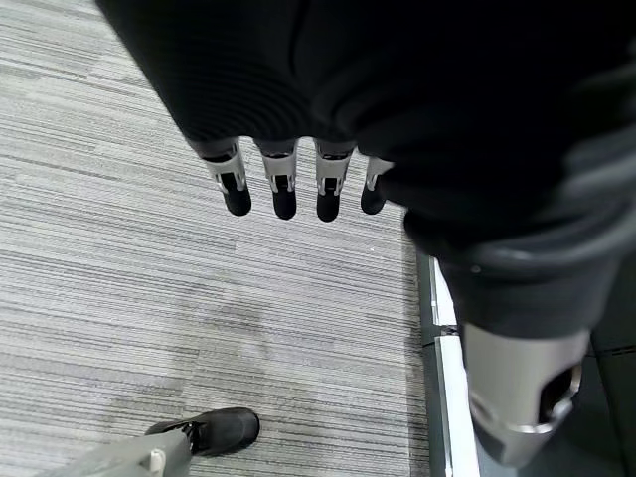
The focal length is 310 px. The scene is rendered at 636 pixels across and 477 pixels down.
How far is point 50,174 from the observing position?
651 mm

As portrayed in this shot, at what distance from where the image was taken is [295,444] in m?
0.547

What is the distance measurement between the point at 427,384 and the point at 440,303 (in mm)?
170

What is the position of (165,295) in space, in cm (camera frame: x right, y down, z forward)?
(-30.8, 7.6, 60.0)

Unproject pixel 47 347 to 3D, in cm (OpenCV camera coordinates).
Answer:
(-47.0, 15.4, 52.3)

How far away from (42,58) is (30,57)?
28 mm

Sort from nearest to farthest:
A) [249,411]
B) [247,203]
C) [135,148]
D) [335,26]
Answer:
[335,26] → [247,203] → [249,411] → [135,148]

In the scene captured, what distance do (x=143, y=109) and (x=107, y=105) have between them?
79mm

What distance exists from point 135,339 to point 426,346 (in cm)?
55.1

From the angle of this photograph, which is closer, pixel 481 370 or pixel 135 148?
pixel 481 370

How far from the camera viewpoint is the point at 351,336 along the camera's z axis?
0.647 m

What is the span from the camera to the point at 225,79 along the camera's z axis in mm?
63

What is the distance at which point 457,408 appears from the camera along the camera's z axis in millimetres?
486

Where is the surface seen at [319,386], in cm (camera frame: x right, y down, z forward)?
(-1.0, 24.9, 59.4)

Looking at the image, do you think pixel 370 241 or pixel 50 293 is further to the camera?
pixel 370 241

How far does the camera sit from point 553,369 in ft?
0.206

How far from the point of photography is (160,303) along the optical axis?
59.2cm

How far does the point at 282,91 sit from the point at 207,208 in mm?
684

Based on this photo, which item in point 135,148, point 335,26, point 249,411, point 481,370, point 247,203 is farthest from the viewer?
point 135,148

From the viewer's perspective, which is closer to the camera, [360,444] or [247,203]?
[247,203]

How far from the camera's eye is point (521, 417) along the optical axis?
2.93 inches

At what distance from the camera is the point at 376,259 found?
0.740m
